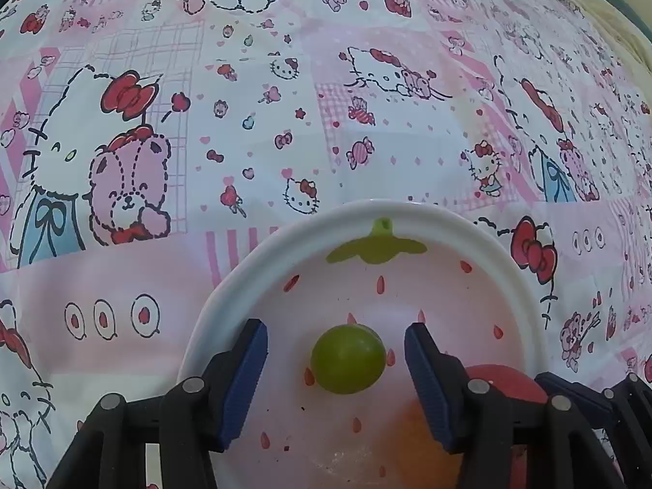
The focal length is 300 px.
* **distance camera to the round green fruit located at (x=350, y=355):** 12 centimetres
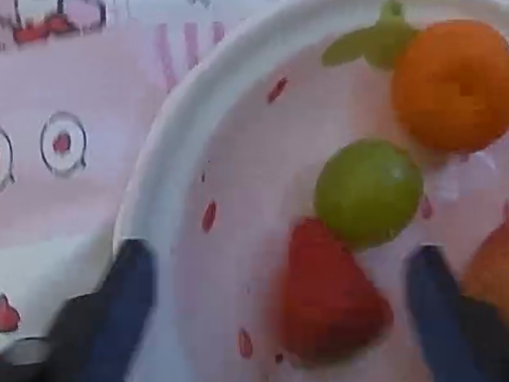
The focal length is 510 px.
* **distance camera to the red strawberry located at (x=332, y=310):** 13 centimetres
